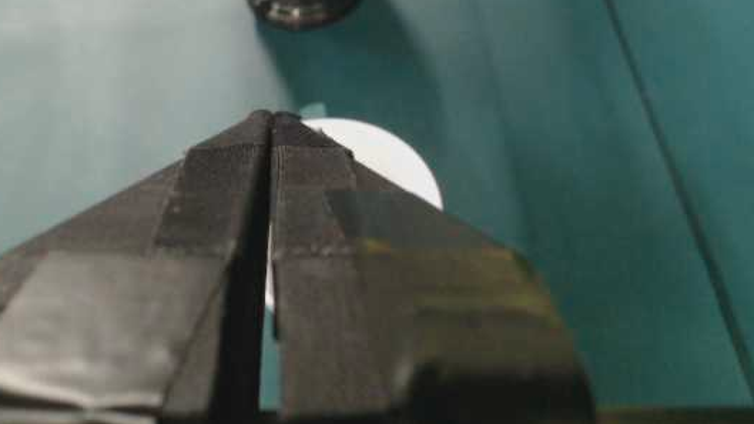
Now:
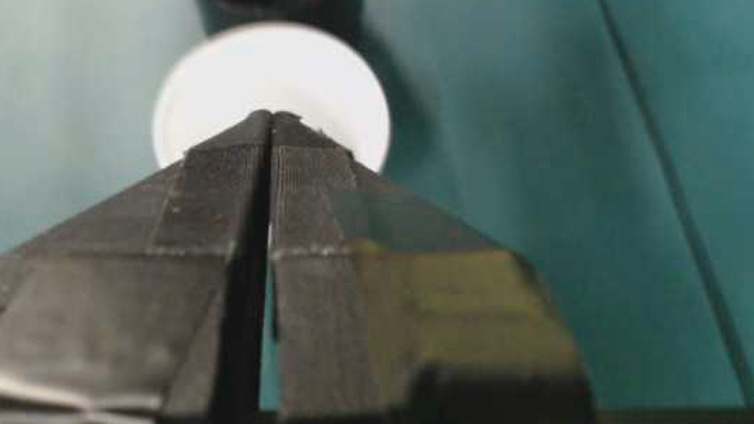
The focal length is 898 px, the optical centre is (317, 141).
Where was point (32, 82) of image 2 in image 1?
[91, 154]
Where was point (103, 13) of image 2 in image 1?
[161, 92]
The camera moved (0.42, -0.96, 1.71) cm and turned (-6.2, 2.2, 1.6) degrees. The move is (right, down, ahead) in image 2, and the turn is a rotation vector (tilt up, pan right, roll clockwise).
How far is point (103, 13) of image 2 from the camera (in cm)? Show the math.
In image 1: (161, 92)
Lens distortion: small
Corrected for the turn = (161, 92) rotated by (6.2, -2.2, -1.6) degrees = (120, -2)
Parallax in x = 120 - 103 = 17 px
Pixels from centre = 120 - 317 = -197 px
Depth = (focal length × move right - pixels from centre × move ahead) / parallax = (898 × 0.42 - (-197) × 1.71) / 17 = (377.16 - (-336.87)) / 17 = 714.03 / 17 = 42.0 cm
